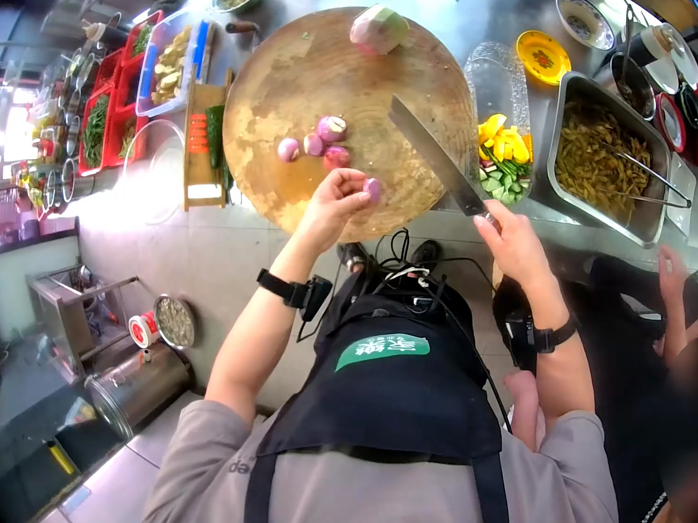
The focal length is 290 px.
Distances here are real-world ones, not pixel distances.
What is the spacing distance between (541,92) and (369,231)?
49.6 cm

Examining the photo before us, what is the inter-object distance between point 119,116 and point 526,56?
1164 mm

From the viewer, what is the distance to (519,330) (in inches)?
13.98

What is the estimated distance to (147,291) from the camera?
1.788m

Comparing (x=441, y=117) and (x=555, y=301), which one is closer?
(x=555, y=301)

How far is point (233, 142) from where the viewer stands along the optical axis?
495 millimetres

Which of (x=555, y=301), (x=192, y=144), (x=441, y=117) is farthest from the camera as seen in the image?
(x=192, y=144)

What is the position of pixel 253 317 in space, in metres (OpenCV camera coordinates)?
(-0.124, 0.073, 0.350)

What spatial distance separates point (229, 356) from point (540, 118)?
2.370 feet

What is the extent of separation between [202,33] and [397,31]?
0.501 metres

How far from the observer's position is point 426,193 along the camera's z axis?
1.501 feet

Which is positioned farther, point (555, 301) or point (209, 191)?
point (209, 191)

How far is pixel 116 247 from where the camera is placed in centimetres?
181.6

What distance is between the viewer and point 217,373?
0.329 m

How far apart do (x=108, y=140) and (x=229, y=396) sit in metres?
0.887

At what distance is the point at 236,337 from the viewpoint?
13.56 inches

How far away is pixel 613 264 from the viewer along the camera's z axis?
1.163m

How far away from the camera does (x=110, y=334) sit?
1.846 metres

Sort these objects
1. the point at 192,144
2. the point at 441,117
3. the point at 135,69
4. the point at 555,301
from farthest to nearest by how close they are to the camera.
the point at 135,69
the point at 192,144
the point at 441,117
the point at 555,301

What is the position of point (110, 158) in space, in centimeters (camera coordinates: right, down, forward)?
(-75.7, -32.3, 62.3)

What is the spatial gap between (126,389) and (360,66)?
6.723 feet

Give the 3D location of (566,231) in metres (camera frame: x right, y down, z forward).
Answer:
(1.196, -0.161, 1.233)

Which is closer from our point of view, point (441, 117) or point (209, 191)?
point (441, 117)
